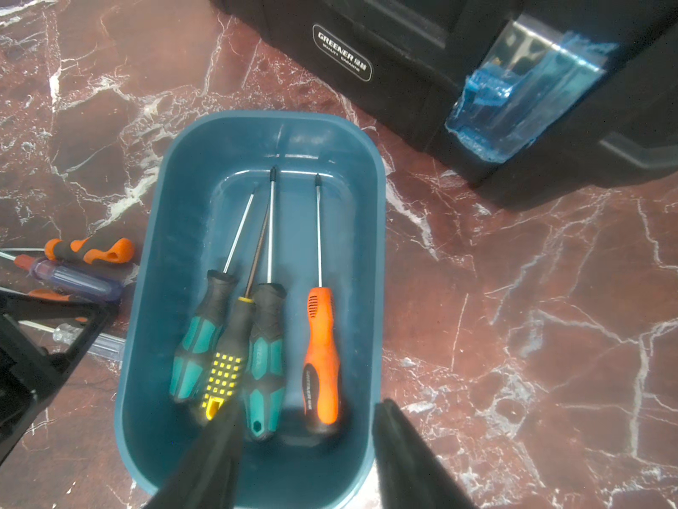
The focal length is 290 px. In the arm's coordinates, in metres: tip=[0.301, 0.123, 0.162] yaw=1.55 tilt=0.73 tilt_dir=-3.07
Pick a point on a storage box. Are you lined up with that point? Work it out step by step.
Storage box: pixel (154, 308)
Going straight down, the gripper lands at: (322, 369)
Offset right in the image ≈ -0.121 m
Offset up in the image ≈ 0.039 m
Image right, in the arm's axes = (cos(yaw), sin(yaw)) = (cos(1.55), sin(1.55)) = (0.021, 1.000)
Image up, in the arm's axes = (-sin(yaw), cos(yaw)) = (-1.000, 0.021)
Move = offset right · image right + offset up · image up = -0.121 · (0.021, 1.000) + 0.039 · (-1.000, 0.021) = (-0.042, -0.120) m
Target = tip + move = (0.301, 0.123) + (-0.042, -0.120) = (0.259, 0.003) m
Length of the move = √((-0.042)² + (-0.120)²) = 0.127 m
Lined up (within 0.02 m)? 0.127 ≥ 0.02, so no
